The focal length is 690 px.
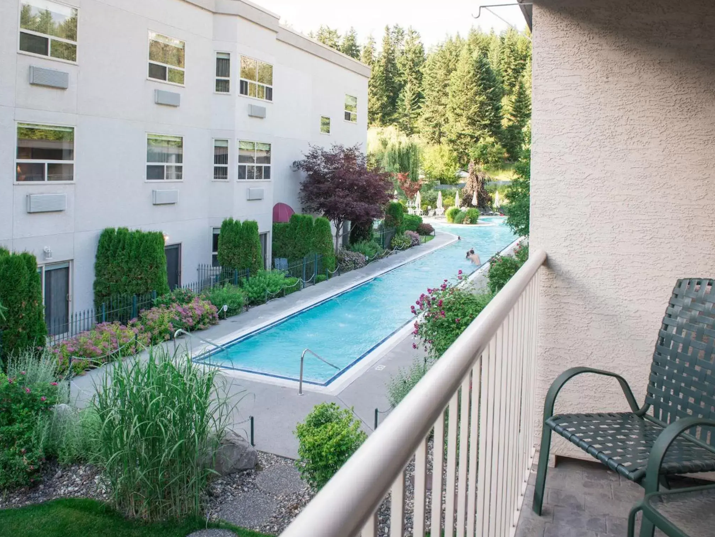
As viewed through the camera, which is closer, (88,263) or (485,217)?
(88,263)

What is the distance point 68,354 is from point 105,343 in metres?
0.82

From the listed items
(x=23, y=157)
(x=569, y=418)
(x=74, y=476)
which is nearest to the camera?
(x=569, y=418)

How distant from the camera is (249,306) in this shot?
681 inches

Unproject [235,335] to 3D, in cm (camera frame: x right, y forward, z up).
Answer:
(-255, 1427, -140)

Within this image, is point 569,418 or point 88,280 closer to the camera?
point 569,418

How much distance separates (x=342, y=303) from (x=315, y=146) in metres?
8.00

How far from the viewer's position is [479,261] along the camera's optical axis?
81.5ft

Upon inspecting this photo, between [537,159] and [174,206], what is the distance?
48.3ft

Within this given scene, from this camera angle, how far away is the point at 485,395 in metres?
1.81

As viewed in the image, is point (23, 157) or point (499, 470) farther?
point (23, 157)

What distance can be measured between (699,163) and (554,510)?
1.82 metres

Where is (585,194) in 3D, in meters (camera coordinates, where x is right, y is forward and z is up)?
(1.17, 3.55, 0.38)

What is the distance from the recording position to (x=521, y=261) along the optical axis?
1421 centimetres

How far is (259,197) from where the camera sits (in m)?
20.2

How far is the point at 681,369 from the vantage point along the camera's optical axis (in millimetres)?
2701

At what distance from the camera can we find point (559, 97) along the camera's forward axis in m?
3.57

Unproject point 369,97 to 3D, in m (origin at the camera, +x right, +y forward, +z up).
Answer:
(1.07, 59.89, 14.90)

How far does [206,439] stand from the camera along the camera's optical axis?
6.80 metres

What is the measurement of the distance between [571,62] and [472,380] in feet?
8.01

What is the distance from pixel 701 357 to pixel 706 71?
156 centimetres

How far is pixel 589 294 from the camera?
354 cm

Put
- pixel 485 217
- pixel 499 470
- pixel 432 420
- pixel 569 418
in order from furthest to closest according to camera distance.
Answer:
1. pixel 485 217
2. pixel 569 418
3. pixel 499 470
4. pixel 432 420
